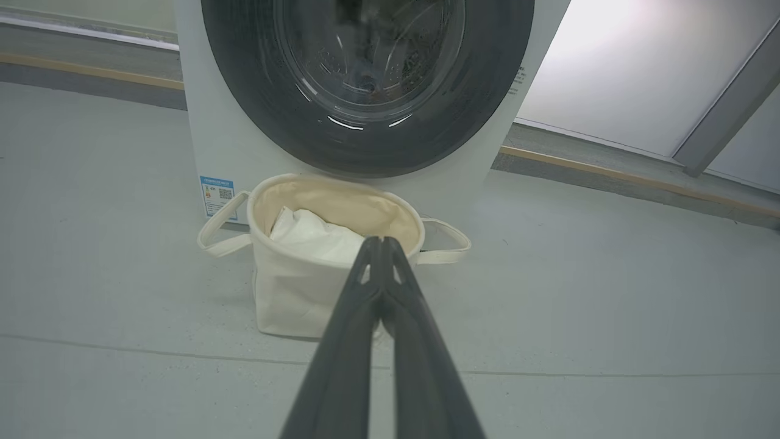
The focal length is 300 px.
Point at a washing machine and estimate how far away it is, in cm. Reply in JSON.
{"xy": [358, 90], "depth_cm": 59.0}
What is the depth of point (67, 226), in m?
0.624
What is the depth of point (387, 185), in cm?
64.1
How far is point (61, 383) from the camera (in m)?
0.405
